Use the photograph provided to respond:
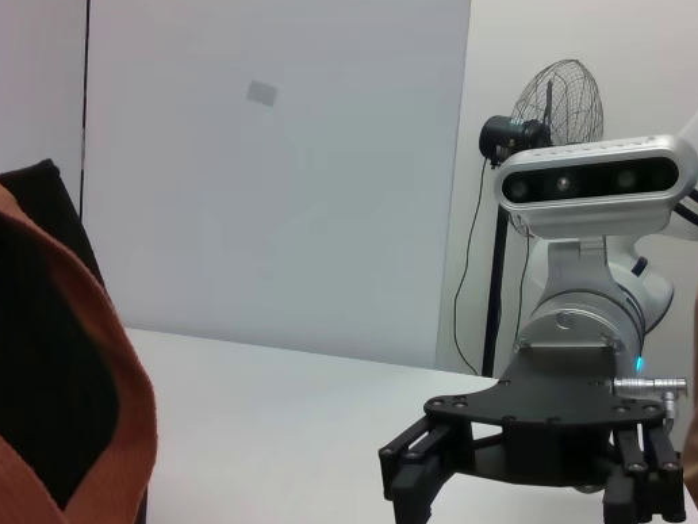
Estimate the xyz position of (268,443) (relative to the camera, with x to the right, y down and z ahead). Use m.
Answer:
(-0.061, 0.137, 0.623)

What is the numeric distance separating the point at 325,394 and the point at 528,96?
1.650 metres

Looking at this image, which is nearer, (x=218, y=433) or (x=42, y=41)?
(x=218, y=433)

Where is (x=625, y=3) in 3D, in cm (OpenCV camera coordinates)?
(70.0, -65.7, 213.7)

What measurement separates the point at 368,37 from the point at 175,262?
1.030 ft

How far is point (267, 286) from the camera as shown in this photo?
87.9 centimetres

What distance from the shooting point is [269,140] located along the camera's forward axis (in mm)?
854

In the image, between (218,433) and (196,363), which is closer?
(218,433)

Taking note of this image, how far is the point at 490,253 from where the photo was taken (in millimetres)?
2362

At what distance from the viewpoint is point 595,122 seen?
218.8cm

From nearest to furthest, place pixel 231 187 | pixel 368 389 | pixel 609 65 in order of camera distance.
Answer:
pixel 368 389 < pixel 231 187 < pixel 609 65

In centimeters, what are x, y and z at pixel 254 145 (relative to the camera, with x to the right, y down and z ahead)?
(-9.8, -12.2, 85.7)

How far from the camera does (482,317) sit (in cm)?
240.0

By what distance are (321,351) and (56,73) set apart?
1.284 feet

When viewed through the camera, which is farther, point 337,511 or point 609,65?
point 609,65

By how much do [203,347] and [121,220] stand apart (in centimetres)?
17.0

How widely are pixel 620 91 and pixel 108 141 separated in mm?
1637

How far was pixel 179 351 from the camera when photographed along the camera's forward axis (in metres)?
0.845

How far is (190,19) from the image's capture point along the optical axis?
84.7 cm

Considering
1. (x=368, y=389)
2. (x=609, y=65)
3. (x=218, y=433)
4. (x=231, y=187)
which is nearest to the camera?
(x=218, y=433)

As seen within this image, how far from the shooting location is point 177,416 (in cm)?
66.4

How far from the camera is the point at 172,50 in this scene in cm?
85.5

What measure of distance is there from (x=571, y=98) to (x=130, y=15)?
1572 mm
